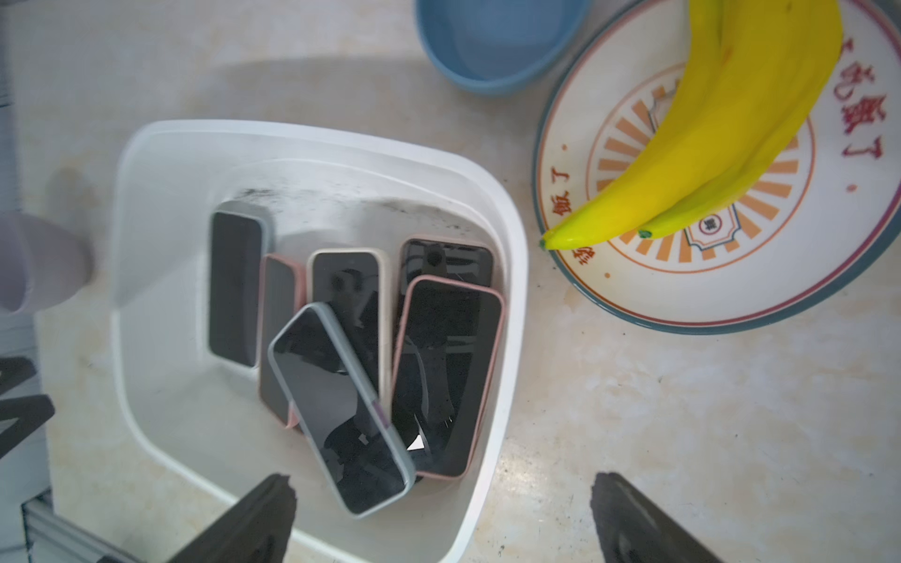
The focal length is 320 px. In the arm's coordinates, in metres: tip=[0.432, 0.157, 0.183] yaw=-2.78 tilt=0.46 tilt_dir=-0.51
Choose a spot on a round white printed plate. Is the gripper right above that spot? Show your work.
Round white printed plate: at (805, 253)
Spot straight below the gripper: (495, 372)
Error right in the image ≈ 0.172 m
Error up in the image ≈ 0.065 m
Image right, in the arm's axes = (cos(yaw), sin(yaw)) = (cos(-2.78), sin(-2.78)) = (-0.935, -0.354)
Image up, in the arm's axes = (-sin(yaw), cos(yaw)) = (0.354, -0.935)
Move = error right × image right + error up × image up = 0.172 × (-0.935, -0.354) + 0.065 × (0.354, -0.935) = (-0.138, -0.122) m
New position = tip + move = (0.432, 0.157) + (-0.138, -0.122) = (0.294, 0.035) m
Length of the move = √((-0.138)² + (-0.122)²) = 0.184 m
Lined up (within 0.02 m)? 0.184 ≥ 0.02, so no
